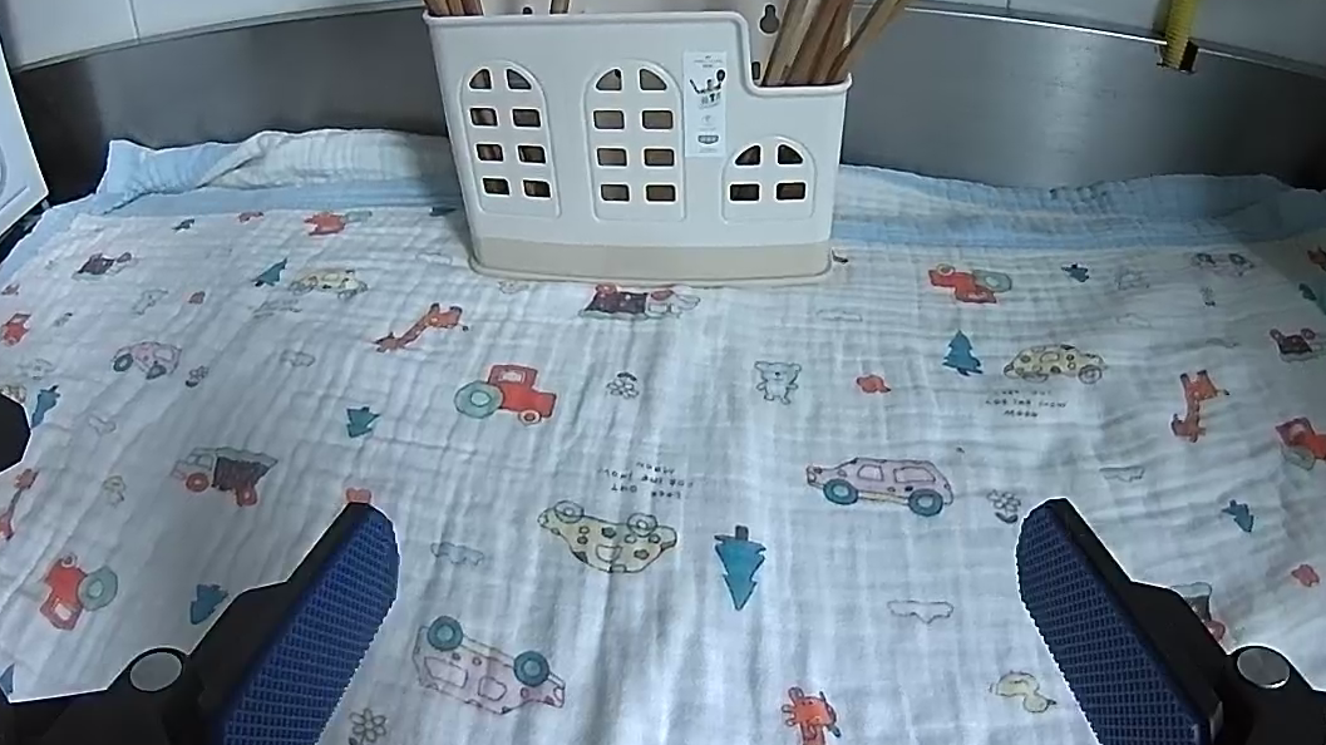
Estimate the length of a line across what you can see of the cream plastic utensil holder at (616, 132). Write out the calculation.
Real size: about 18.7 cm
Edges: (449, 137), (842, 122)
Size in the image = sqrt((842 - 449)^2 + (137 - 122)^2) = 393 px
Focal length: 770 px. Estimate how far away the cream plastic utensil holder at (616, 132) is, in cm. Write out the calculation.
Depth = focal length * real size / size in the image = 770 * 18.7 / 393 = 36.6 cm
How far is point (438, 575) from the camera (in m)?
0.250
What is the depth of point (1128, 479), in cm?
27.7
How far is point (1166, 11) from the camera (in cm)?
42.7
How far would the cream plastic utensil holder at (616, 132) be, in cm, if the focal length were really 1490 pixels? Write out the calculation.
Depth = focal length * real size / size in the image = 1490 * 18.7 / 393 = 70.9 cm
